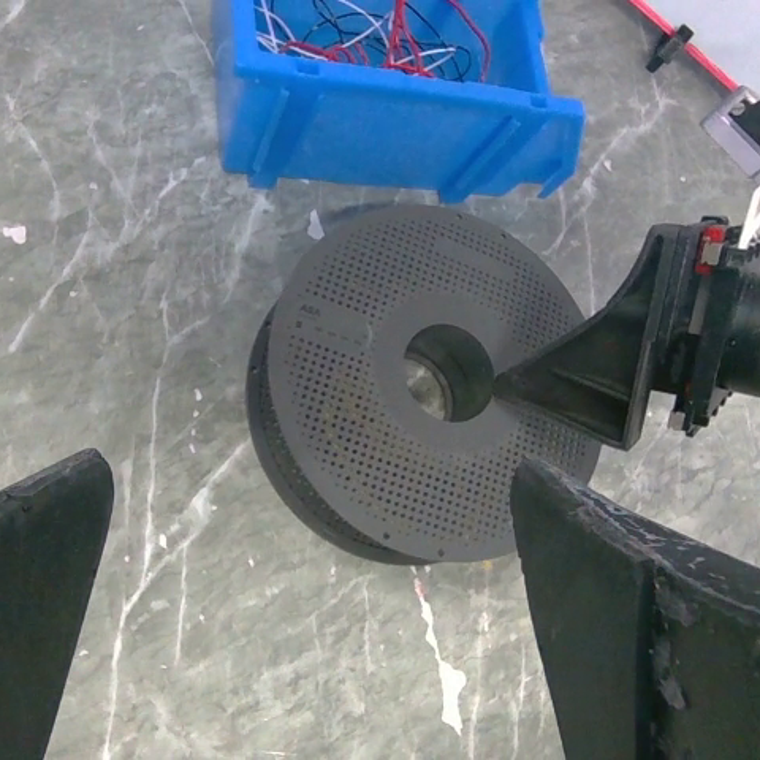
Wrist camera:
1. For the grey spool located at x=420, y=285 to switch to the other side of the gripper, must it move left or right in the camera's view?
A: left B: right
A
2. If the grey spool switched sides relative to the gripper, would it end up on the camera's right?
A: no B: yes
A
